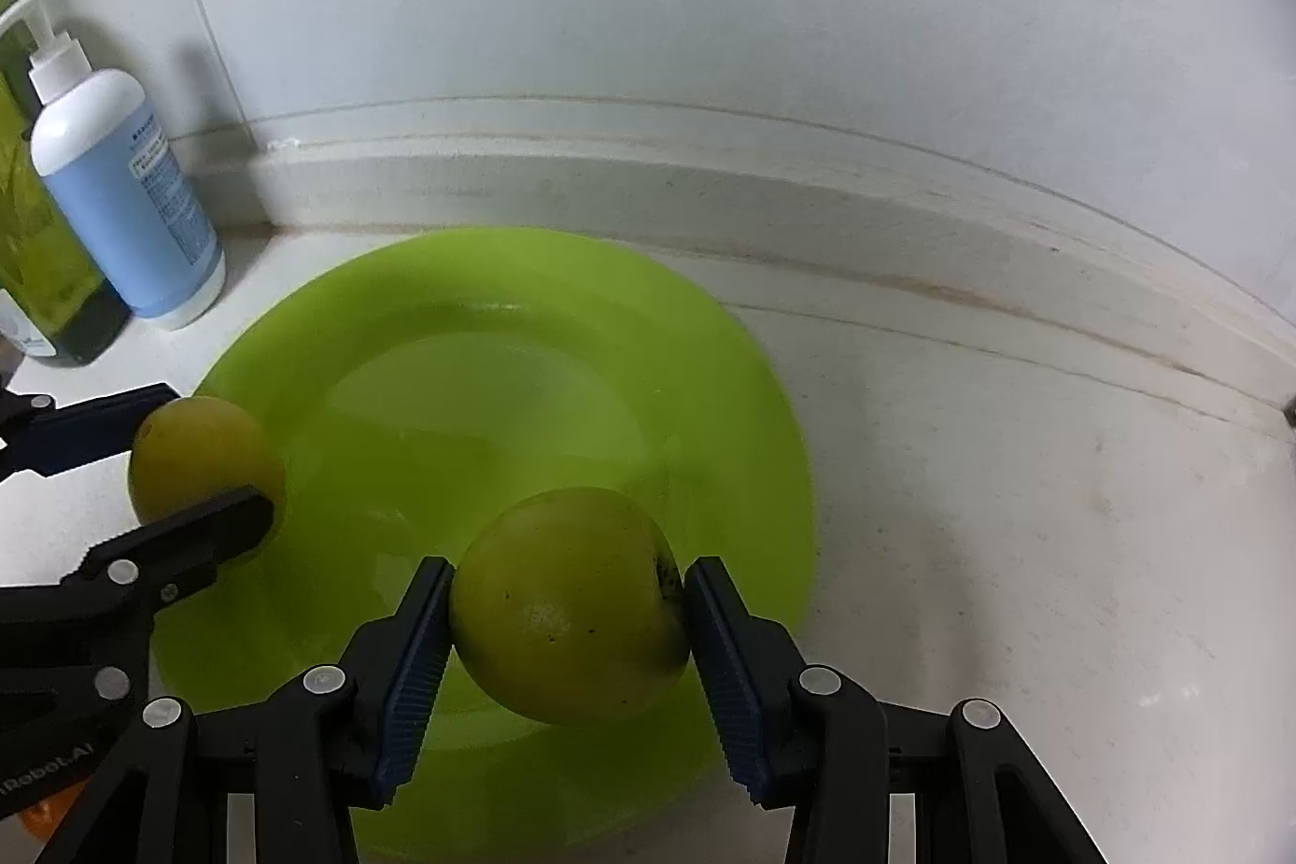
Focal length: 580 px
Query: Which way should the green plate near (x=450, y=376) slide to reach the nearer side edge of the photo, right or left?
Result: Left
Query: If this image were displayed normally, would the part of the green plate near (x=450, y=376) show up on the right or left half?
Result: Left
